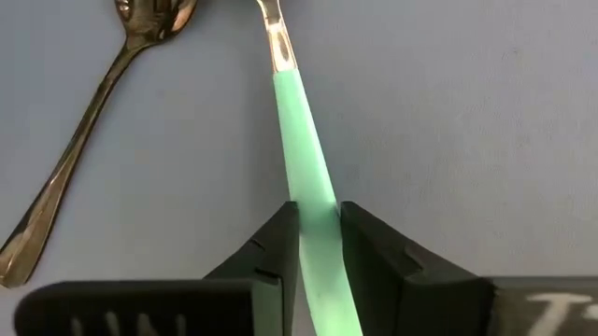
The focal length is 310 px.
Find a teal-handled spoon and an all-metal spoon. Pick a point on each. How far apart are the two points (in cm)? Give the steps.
Teal-handled spoon: at (301, 140), depth ≈ 10.8 cm
All-metal spoon: at (78, 146), depth ≈ 12.5 cm
Gap in the image plane ≈ 9.2 cm
Depth gap = 12.5 - 10.8 = 1.7 cm
Total distance = √(gap in the image plane² + depth gap²) = √(9.2² + 1.7²) = 9.4 cm
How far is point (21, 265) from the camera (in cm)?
12.7
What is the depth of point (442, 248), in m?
0.12
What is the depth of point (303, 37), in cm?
12.1
